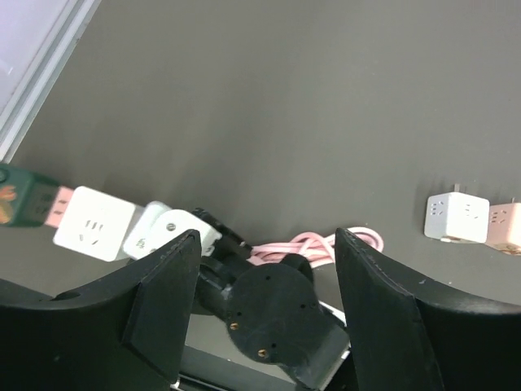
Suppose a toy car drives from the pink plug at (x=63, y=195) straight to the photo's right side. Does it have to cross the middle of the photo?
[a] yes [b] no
[a] yes
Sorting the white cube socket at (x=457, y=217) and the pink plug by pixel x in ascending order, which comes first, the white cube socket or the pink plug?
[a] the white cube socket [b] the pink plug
[b] the pink plug
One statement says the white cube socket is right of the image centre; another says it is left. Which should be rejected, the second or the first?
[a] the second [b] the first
[a] the second
